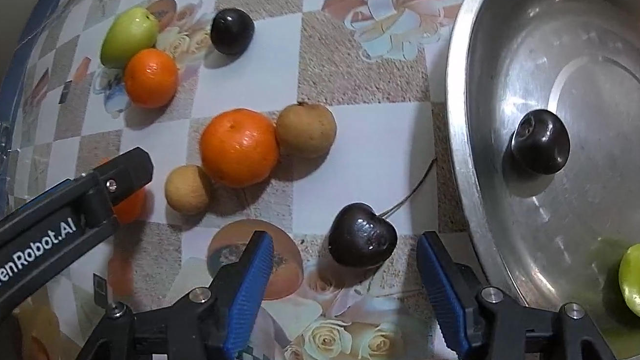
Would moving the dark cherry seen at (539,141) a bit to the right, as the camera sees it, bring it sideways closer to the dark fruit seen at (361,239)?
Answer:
No.
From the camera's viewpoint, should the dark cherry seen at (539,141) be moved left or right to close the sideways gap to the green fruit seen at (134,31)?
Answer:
Left.
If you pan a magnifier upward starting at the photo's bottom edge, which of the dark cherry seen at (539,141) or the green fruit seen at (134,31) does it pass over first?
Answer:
The dark cherry.
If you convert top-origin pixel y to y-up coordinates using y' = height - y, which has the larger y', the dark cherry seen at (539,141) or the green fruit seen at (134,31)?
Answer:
The green fruit.
